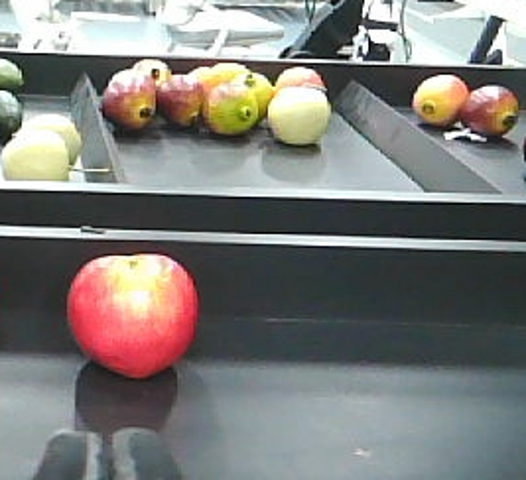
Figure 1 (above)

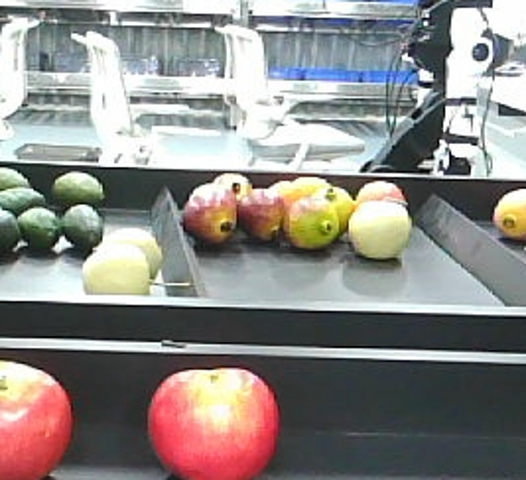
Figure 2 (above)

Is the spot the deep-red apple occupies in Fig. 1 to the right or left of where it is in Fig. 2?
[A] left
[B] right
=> A
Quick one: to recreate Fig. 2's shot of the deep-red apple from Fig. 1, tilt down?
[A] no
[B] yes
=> A
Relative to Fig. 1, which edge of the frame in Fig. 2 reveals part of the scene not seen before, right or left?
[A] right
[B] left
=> B
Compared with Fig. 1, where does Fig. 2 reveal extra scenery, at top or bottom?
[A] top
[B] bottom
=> A
